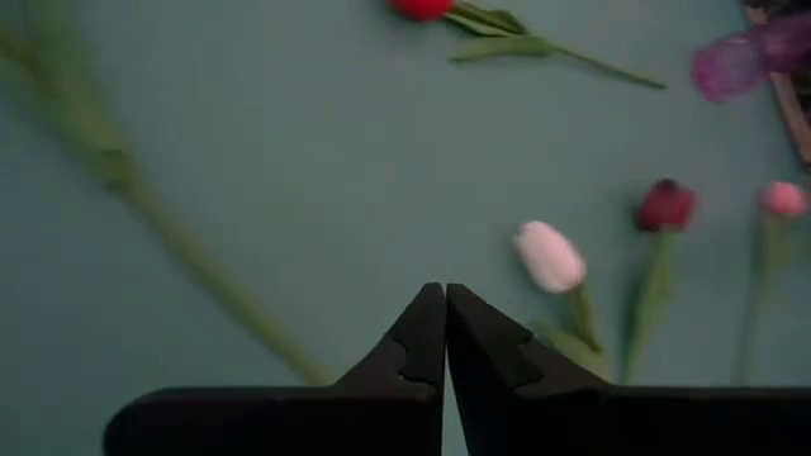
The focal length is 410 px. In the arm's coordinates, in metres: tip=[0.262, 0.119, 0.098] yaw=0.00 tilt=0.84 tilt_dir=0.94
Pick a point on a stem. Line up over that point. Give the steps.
Stem: at (207, 272)
Going straight down, the gripper lands at: (313, 325)
Error right in the picture ≈ -0.048 m
Error up in the picture ≈ 0.020 m
Picture right, in the arm's axes = (cos(yaw), sin(yaw)) = (cos(0.00), sin(0.00)) = (1.000, 0.000)
Picture up, in the arm's axes = (-sin(yaw), cos(yaw)) = (0.000, 1.000)
Move = error right · picture right + error up · picture up = -0.048 · (1.000, 0.000) + 0.020 · (0.000, 1.000) = (-0.048, 0.020) m
Goal = tip + move = (0.262, 0.119) + (-0.048, 0.020) = (0.214, 0.139) m
Length of the move = √((-0.048)² + 0.020²) = 0.052 m
Lined up to begin with (within 0.02 m)? 0.052 ≥ 0.02, so no
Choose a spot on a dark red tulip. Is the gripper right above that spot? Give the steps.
Dark red tulip: at (665, 210)
Going straight down, the gripper lands at: (313, 325)
Error right in the picture ≈ 0.263 m
Error up in the picture ≈ 0.095 m
Picture right, in the arm's axes = (cos(yaw), sin(yaw)) = (cos(0.00), sin(0.00)) = (1.000, 0.000)
Picture up, in the arm's axes = (-sin(yaw), cos(yaw)) = (0.000, 1.000)
Move = error right · picture right + error up · picture up = 0.263 · (1.000, 0.000) + 0.095 · (0.000, 1.000) = (0.263, 0.095) m
Goal = tip + move = (0.262, 0.119) + (0.263, 0.095) = (0.525, 0.214) m
Length of the move = √(0.263² + 0.095²) = 0.280 m
Lined up (within 0.02 m)? 0.280 ≥ 0.02, so no
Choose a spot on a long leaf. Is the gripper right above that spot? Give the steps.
Long leaf: at (483, 48)
Going straight down, the gripper lands at: (313, 325)
Error right in the picture ≈ 0.104 m
Error up in the picture ≈ 0.193 m
Picture right, in the arm's axes = (cos(yaw), sin(yaw)) = (cos(0.00), sin(0.00)) = (1.000, 0.000)
Picture up, in the arm's axes = (-sin(yaw), cos(yaw)) = (0.000, 1.000)
Move = error right · picture right + error up · picture up = 0.104 · (1.000, 0.000) + 0.193 · (0.000, 1.000) = (0.104, 0.193) m
Goal = tip + move = (0.262, 0.119) + (0.104, 0.193) = (0.366, 0.312) m
Length of the move = √(0.104² + 0.193²) = 0.219 m
Lined up (within 0.02 m)? 0.219 ≥ 0.02, so no
